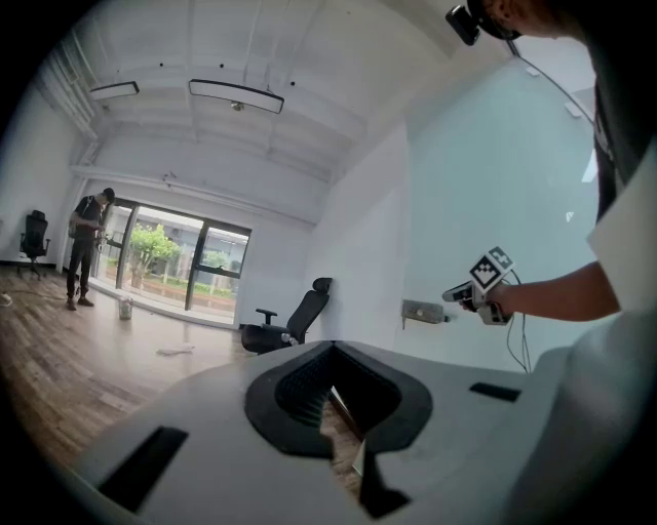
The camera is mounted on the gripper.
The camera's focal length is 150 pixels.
What's the distance to the spot at (283,266) from the camera position in meters?
=> Around 2.61 m.
How far away from the viewer does the spot at (319,213) sit in meters?
=> Around 2.58 m.
Can you estimate how far the spot at (224,304) is from the spot at (400,216) in meters?
=> Around 2.97 m.
What's the depth of the spot at (452,169) in this frame in meters?
=> Around 0.52 m.
If you measured straight from the spot at (452,169) to the spot at (319,213) with a ruler, what would you get in meters?
=> Around 2.22 m.
What's the distance to the spot at (215,279) from the camera position in meters?
=> Around 2.38 m.
farther from camera: the spot at (224,304) or the spot at (398,138)?
=> The spot at (224,304).
